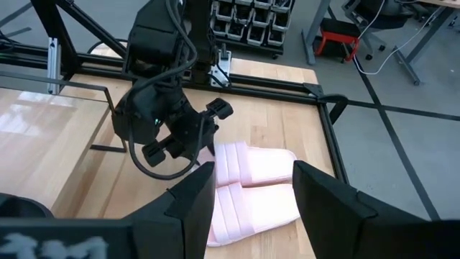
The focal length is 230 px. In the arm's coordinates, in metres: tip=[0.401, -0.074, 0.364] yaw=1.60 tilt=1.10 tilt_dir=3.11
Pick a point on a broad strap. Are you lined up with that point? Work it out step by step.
Broad strap: pixel (232, 227)
Going straight down, the gripper lands: below the picture
Offset right in the picture ~ 0.032 m
Offset up in the picture ~ 0.088 m
Picture right, in the arm's axes = (cos(yaw), sin(yaw)) = (cos(1.60), sin(1.60)) = (-0.029, 1.000)
Picture up, in the arm's axes = (-sin(yaw), cos(yaw)) = (-1.000, -0.029)
Move = offset right * picture right + offset up * picture up = 0.032 * (-0.029, 1.000) + 0.088 * (-1.000, -0.029) = (-0.089, 0.029) m
Goal = tip + move = (0.401, -0.074) + (-0.089, 0.029) = (0.312, -0.045) m
Length of the move = sqrt((-0.089)**2 + 0.029**2) = 0.094 m
Lined up (within 0.02 m)? 0.094 >= 0.02, so no
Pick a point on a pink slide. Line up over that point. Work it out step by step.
Pink slide: pixel (253, 209)
Going straight down, the gripper lands: below the picture
Offset right in the picture ~ 0.072 m
Offset up in the picture ~ 0.127 m
Picture right, in the arm's axes = (cos(yaw), sin(yaw)) = (cos(1.60), sin(1.60)) = (-0.029, 1.000)
Picture up, in the arm's axes = (-sin(yaw), cos(yaw)) = (-1.000, -0.029)
Move = offset right * picture right + offset up * picture up = 0.072 * (-0.029, 1.000) + 0.127 * (-1.000, -0.029) = (-0.129, 0.068) m
Goal = tip + move = (0.401, -0.074) + (-0.129, 0.068) = (0.272, -0.006) m
Length of the move = sqrt((-0.129)**2 + 0.068**2) = 0.146 m
Lined up already (within 0.02 m)? 0.146 >= 0.02, so no
